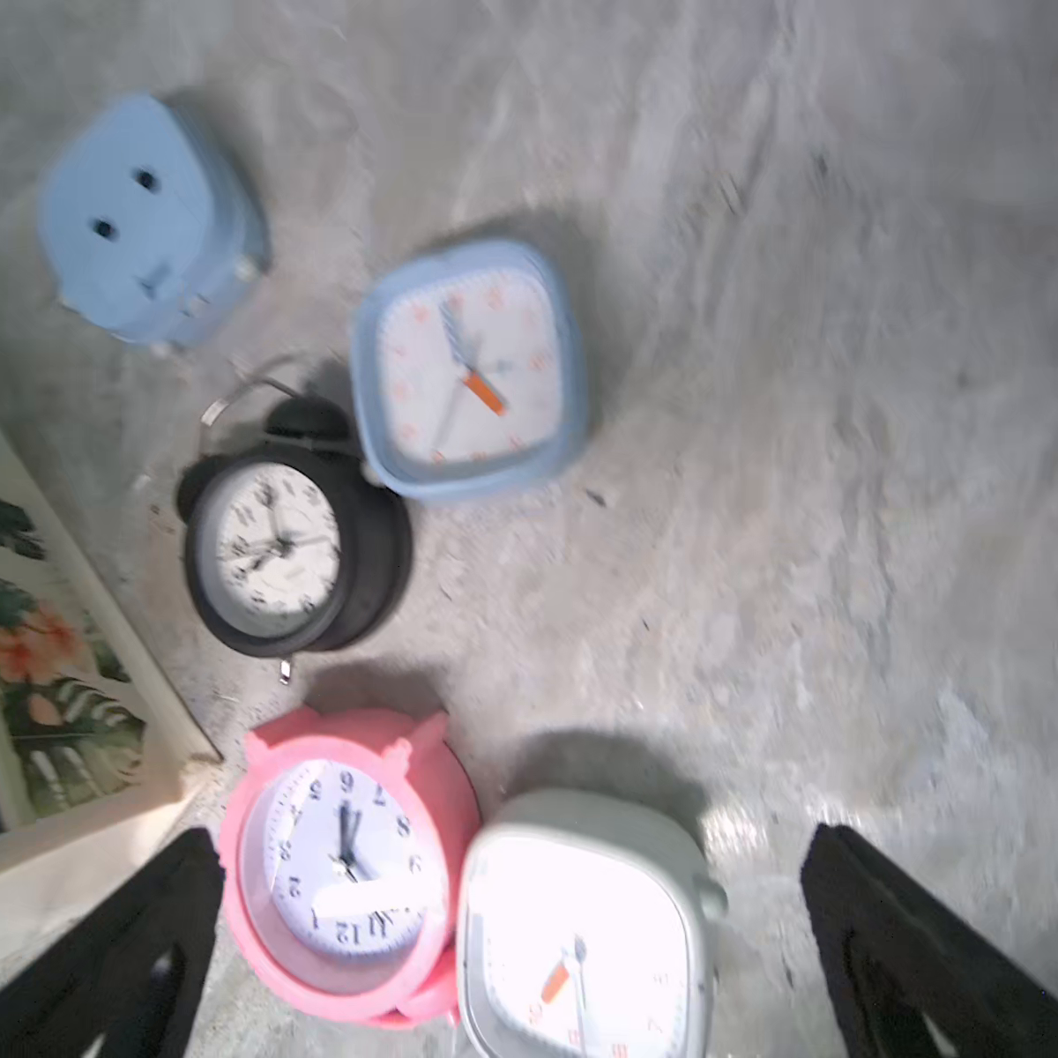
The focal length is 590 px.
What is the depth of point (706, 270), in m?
0.251
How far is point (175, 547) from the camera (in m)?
0.308
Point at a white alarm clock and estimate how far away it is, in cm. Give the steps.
Pixel: (590, 897)
Edges: (460, 923), (710, 923)
Apparent size = 710 - 460 = 250 px
Actual size ≈ 9.0 cm
Distance = focal length * actual size / apparent size = 590 * 9.0 / 250 = 21.2 cm
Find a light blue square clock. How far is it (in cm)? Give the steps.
Pixel: (466, 346)
Edges: (442, 251), (490, 493)
Apparent size = sqrt((490 - 442)^2 + (493 - 251)^2) = 247 px
Actual size ≈ 9.9 cm
Distance = focal length * actual size / apparent size = 590 * 9.9 / 247 = 23.6 cm
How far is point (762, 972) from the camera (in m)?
0.235
